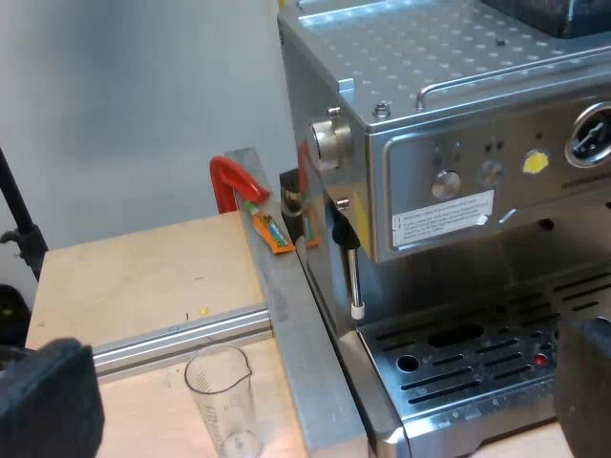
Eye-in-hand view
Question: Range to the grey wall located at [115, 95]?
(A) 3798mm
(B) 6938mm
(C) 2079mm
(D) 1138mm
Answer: D

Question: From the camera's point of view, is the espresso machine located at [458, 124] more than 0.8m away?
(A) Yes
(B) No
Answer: B

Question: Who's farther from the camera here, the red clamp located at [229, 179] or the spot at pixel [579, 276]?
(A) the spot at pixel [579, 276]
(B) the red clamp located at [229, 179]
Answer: B

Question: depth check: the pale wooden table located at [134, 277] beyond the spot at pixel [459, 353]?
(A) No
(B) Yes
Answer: B

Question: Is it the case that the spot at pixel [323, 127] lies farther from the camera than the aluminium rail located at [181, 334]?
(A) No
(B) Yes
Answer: A

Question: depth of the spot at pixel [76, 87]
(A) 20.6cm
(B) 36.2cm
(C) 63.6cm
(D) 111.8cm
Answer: D

